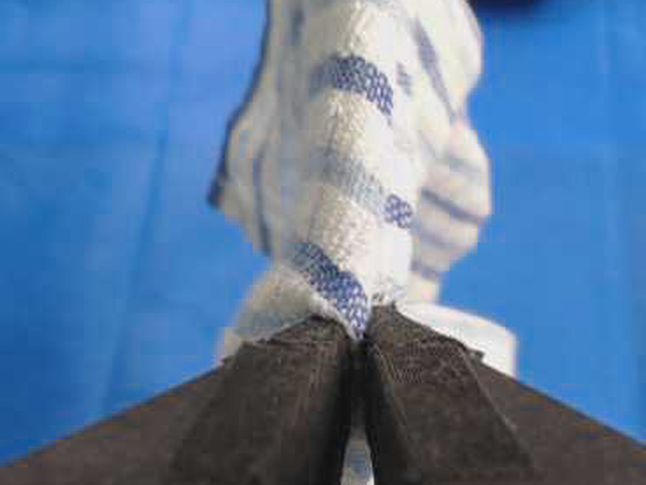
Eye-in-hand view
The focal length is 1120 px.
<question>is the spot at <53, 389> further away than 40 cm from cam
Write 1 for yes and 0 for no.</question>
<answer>1</answer>
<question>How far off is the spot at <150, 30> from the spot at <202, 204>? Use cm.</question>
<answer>Approximately 14 cm</answer>
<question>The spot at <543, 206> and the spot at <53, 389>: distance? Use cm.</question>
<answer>Approximately 28 cm</answer>
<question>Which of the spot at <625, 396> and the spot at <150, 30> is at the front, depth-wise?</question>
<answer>The spot at <625, 396></answer>
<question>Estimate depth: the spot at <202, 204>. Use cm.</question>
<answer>Approximately 65 cm</answer>
